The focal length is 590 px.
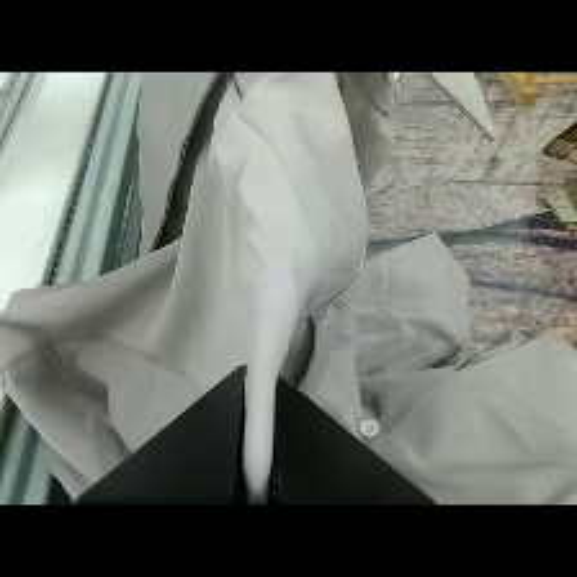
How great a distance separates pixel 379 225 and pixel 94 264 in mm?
261

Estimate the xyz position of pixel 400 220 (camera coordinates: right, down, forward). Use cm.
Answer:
(14.0, -9.3, 55.2)

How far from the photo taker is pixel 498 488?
1.238 feet

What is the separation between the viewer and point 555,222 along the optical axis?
1.797ft

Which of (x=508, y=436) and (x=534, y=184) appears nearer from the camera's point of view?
(x=508, y=436)

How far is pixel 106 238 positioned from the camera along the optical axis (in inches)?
20.78

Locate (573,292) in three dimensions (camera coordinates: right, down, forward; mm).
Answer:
(269, -23, 495)

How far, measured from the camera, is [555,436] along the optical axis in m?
0.406

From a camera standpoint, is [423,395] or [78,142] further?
[78,142]

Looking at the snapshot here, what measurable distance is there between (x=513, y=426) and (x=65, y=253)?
381mm

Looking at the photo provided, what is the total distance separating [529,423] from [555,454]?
0.081 feet

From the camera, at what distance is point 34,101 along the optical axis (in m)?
0.649

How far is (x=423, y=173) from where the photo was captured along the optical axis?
598mm

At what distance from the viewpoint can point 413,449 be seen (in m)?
0.389

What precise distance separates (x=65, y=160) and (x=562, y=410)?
0.492 meters

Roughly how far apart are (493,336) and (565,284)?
9.5 cm

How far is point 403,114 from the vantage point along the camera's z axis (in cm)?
66.8

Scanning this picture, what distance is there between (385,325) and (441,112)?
1.151 feet

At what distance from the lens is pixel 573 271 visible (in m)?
0.509

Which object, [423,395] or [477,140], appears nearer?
[423,395]

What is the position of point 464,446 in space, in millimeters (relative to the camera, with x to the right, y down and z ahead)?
(142, 85, 392)
